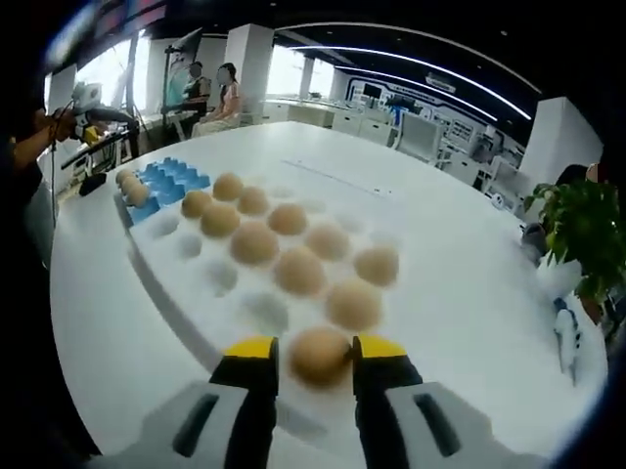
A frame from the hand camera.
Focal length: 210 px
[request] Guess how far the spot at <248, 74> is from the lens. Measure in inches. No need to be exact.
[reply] 120
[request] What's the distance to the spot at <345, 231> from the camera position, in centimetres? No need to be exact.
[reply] 23
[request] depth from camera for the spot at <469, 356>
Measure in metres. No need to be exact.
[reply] 0.15
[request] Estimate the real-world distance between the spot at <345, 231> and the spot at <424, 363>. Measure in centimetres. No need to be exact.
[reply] 16
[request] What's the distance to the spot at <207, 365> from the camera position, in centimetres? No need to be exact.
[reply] 12
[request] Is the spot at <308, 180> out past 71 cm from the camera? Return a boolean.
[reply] false
